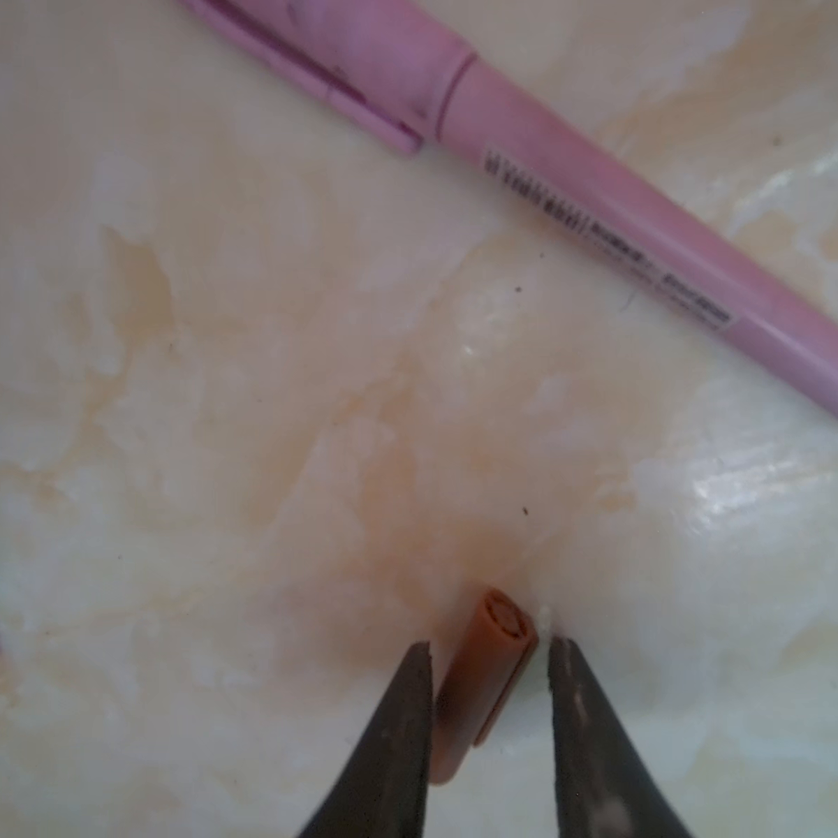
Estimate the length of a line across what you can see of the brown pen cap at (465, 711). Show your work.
True size: about 4.1 cm
Endpoints: (433, 783), (516, 604)
Size in pixels = sqrt((516 - 433)^2 + (783 - 604)^2) = 197 px
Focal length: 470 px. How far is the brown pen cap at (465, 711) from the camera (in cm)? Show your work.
Distance from the camera = focal length * true size / size in pixels = 470 * 4.1 / 197 = 9.8 cm
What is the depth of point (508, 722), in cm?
10.4
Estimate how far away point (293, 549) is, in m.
0.100
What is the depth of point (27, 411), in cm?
10.1
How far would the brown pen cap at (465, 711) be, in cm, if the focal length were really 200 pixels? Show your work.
Distance from the camera = focal length * true size / size in pixels = 200 * 4.1 / 197 = 4.2 cm
